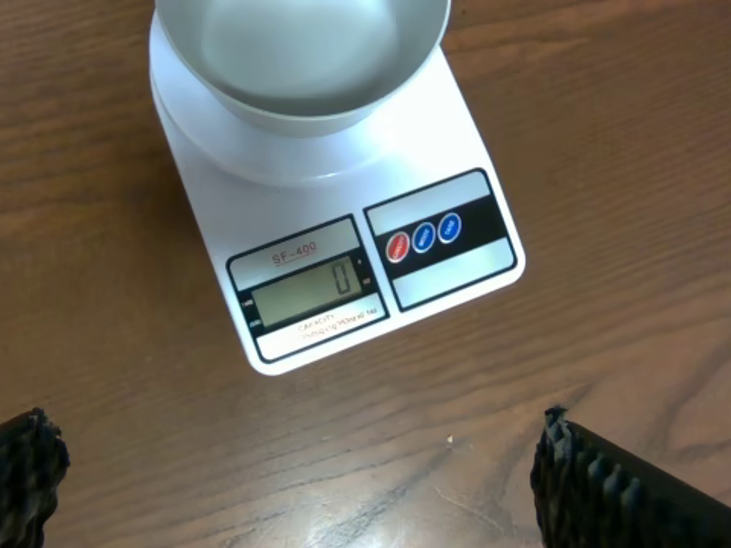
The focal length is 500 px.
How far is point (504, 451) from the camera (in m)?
0.254
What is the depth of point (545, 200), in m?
0.275
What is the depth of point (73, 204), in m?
0.262
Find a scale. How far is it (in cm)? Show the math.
Position in the image: (357, 227)
Endpoints: (191, 205), (464, 105)
Span in the image = sqrt((464 - 191)^2 + (205 - 105)^2) = 291 px
Physical span ≈ 14.9 cm
Depth = focal length * physical span / span in the image = 500 * 14.9 / 291 = 25.6 cm
